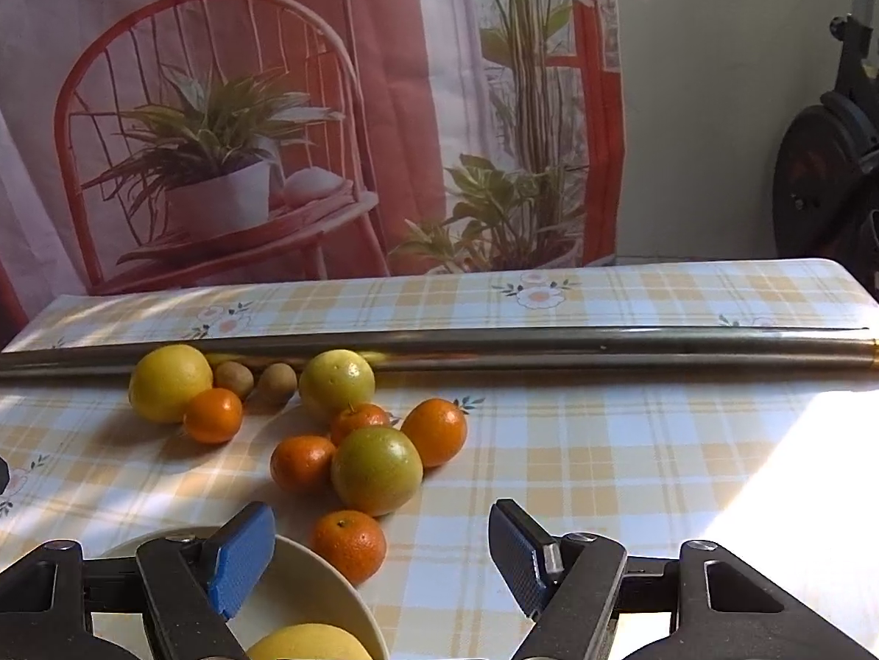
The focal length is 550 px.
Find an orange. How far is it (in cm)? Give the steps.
Pixel: (347, 540)
Endpoints: (323, 517), (380, 566)
Apparent span = √((380 − 323)² + (566 − 517)²) = 75 px
Real span ≈ 3.5 cm
Distance from the camera = focal length × real span ÷ apparent span = 550 × 3.5 ÷ 75 = 25.7 cm
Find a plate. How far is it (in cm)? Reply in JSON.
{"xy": [298, 586], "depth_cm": 24.4}
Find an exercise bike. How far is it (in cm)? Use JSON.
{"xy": [834, 177], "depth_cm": 74.9}
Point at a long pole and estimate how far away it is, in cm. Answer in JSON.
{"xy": [560, 347], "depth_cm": 33.7}
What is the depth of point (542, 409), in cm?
32.8
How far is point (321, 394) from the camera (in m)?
0.334
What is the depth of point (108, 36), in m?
0.499
